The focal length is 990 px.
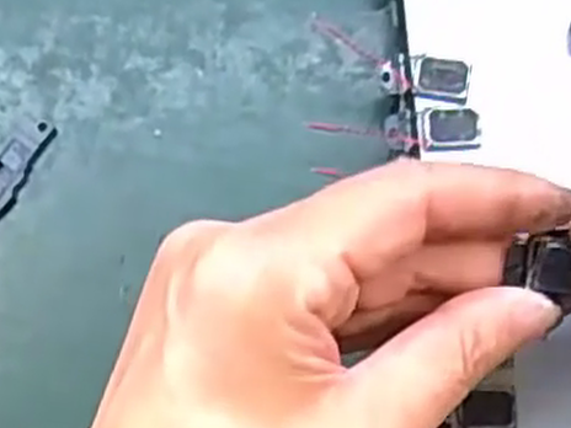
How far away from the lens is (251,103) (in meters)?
0.324

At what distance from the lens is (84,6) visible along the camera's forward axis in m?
0.331

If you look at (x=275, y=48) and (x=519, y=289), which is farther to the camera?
(x=275, y=48)

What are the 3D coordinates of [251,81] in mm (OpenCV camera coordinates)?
(-11, -42, 325)

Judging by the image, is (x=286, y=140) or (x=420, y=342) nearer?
(x=420, y=342)

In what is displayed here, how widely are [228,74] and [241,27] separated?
0.016 m

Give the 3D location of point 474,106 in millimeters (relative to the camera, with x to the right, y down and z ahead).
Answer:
(55, -31, 294)

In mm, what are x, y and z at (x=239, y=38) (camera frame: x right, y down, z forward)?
(-15, -56, 328)

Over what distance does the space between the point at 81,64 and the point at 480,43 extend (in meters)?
0.127

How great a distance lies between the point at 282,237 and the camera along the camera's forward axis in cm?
19.9

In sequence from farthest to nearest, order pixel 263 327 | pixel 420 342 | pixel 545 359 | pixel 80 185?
pixel 80 185 → pixel 545 359 → pixel 420 342 → pixel 263 327

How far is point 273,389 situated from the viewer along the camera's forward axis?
0.644 ft

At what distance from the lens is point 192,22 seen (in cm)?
32.9

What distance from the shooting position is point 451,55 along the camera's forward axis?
0.296 meters

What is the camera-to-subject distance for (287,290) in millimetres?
195

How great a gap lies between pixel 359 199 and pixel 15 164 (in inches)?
6.03

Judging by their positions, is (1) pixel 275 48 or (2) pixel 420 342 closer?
(2) pixel 420 342

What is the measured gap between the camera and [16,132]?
0.322 m

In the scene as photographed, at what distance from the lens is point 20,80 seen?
32.6 centimetres

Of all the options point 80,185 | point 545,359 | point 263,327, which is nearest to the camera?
point 263,327

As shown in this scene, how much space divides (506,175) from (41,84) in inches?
6.71

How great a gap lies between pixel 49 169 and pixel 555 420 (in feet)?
0.571

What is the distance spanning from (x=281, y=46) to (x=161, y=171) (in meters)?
0.056
